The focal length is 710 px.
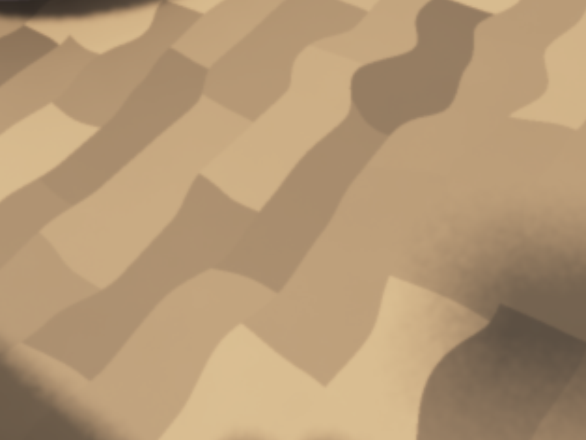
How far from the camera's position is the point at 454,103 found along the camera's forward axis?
0.572 ft

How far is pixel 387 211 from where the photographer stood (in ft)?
0.50

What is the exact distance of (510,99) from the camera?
0.17m

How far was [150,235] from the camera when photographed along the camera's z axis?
5.78 inches

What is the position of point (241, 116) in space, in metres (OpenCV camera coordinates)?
(-0.012, -0.025, 0.170)

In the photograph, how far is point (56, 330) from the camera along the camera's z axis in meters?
0.13

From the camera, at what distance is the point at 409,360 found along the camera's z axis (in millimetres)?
131

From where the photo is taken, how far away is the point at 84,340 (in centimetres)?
13.1

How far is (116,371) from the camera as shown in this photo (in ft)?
0.42

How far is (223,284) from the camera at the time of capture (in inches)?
5.50
